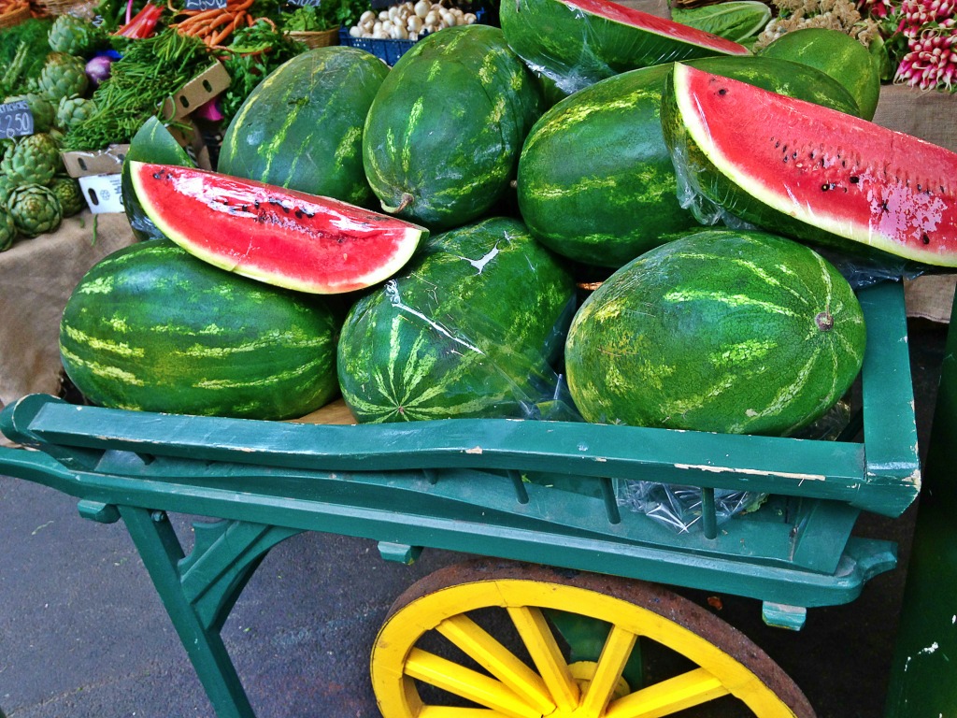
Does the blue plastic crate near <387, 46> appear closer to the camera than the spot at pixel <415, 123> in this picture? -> nope
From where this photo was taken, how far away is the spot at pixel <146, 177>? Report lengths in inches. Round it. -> 50 inches
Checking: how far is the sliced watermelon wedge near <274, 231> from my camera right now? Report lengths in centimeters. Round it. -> 121 centimeters
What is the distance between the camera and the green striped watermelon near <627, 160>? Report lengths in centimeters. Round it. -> 112 centimeters
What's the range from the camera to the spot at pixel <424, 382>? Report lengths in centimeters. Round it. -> 113 centimeters
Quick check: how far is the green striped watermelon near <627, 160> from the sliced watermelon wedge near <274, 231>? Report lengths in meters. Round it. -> 0.42 meters
